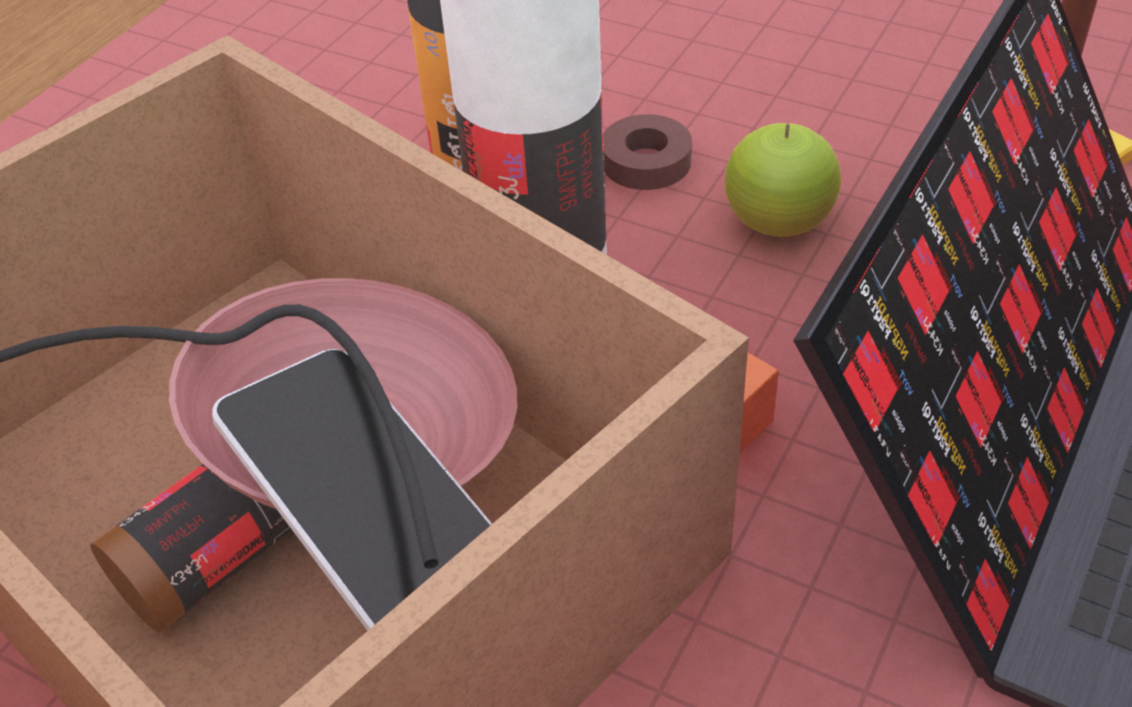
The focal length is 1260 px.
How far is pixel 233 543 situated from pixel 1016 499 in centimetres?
41.1

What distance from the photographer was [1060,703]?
61.4 cm

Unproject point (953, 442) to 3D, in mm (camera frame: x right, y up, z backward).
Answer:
(189, -43, -616)

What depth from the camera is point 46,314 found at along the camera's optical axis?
758 mm

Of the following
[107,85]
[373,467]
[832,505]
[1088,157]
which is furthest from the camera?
[107,85]

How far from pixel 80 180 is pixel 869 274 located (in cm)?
45.2

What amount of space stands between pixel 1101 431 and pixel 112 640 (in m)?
0.564

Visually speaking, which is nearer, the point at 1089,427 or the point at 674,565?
the point at 674,565

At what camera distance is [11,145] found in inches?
39.20

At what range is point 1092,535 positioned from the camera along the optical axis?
0.681 metres

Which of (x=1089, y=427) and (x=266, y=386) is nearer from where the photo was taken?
(x=266, y=386)

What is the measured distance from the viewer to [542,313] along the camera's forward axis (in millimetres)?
667

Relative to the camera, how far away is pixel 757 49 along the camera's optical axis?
104.1cm

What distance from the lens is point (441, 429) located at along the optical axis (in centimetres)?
69.7

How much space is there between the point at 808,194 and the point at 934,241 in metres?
0.217

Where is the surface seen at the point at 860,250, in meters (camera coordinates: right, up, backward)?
(0.133, 0.047, -0.571)

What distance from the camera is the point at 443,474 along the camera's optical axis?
0.609m
